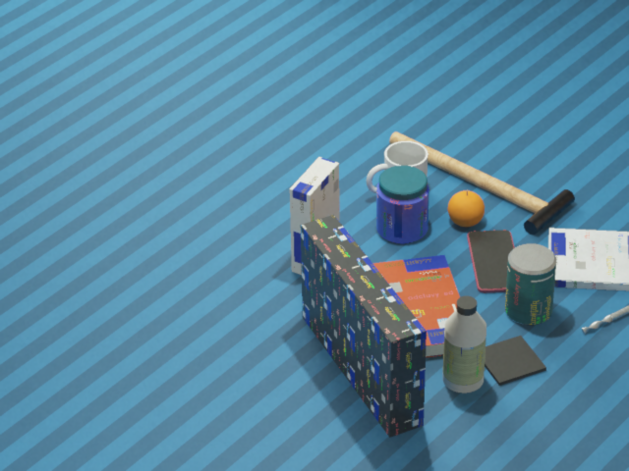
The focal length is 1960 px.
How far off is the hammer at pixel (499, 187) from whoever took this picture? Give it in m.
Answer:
3.28
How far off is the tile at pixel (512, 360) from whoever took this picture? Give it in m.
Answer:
2.97
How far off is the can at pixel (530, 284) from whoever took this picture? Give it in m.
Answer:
2.99
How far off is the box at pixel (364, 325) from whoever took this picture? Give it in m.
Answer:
2.82
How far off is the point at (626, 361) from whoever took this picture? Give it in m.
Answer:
2.98
